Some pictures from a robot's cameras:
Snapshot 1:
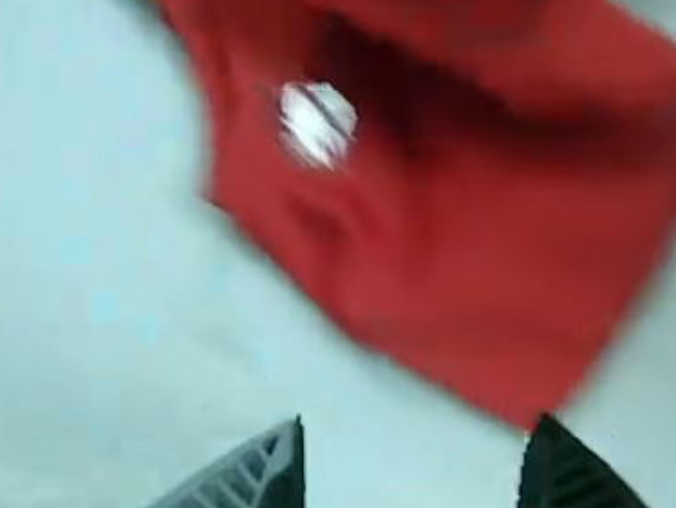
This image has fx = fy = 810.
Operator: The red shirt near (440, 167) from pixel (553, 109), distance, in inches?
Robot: Estimated: 1.5 in.
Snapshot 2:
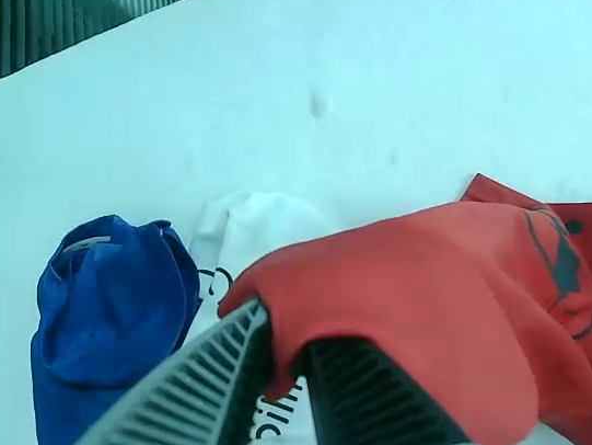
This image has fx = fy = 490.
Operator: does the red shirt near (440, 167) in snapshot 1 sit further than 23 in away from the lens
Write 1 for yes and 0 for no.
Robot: 0
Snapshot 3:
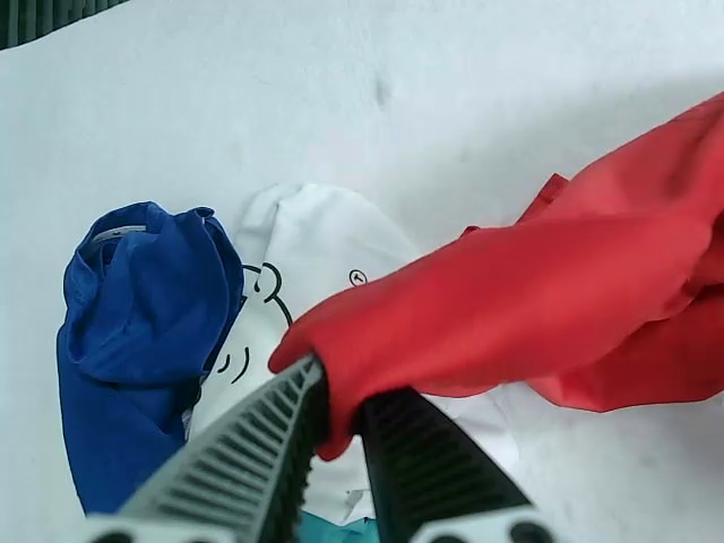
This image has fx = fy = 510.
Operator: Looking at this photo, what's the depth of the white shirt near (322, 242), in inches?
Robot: Depth: 12.0 in.
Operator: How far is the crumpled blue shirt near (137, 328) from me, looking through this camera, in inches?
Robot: The camera is 12.8 in from the crumpled blue shirt near (137, 328).
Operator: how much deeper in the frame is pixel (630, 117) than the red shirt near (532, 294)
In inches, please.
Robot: Just about 6.8 in.
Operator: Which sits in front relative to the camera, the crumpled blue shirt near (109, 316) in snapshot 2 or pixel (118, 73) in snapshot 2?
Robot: The crumpled blue shirt near (109, 316) in snapshot 2 is nearer the lens.
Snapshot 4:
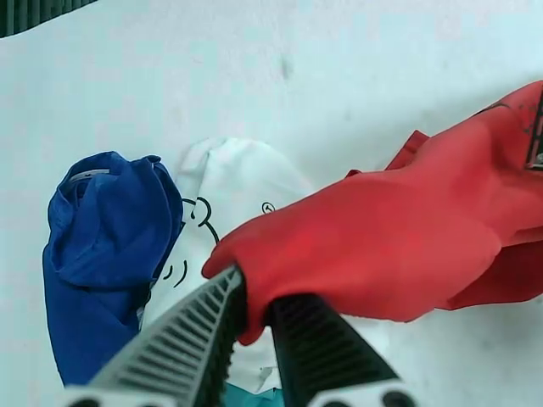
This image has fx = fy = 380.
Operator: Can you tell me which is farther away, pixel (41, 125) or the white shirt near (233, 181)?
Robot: Pixel (41, 125) sits farther back.
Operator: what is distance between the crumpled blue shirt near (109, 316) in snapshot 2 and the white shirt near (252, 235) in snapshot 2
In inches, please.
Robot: Around 4.6 in, point to point.
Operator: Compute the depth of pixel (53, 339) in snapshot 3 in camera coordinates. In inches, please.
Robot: About 16.0 in from the camera.
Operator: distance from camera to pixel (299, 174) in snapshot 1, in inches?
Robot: It's about 10.4 in away.
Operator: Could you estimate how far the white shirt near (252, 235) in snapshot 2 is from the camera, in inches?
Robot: Depth: 13.0 in.
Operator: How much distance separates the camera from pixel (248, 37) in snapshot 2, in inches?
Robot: 16.4 in from the camera.
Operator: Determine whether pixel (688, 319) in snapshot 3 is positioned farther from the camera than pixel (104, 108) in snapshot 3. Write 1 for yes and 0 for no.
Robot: 0
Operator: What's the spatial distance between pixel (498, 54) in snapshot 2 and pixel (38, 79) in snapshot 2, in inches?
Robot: About 16.7 in.
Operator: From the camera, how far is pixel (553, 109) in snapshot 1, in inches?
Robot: 9.5 in from the camera.
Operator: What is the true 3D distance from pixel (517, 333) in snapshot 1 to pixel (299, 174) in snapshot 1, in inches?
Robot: Just about 3.4 in.
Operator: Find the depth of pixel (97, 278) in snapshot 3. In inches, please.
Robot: Around 13.4 in.
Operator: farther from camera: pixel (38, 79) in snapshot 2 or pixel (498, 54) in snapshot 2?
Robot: It's pixel (38, 79) in snapshot 2.
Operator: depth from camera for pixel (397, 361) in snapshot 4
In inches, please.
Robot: It's about 11.4 in away.
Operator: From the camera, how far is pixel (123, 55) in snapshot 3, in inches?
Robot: Roughly 16.9 in.
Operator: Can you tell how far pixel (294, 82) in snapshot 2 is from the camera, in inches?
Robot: Maybe 15.5 in.
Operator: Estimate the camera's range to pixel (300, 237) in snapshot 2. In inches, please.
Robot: 13.3 in, roughly.
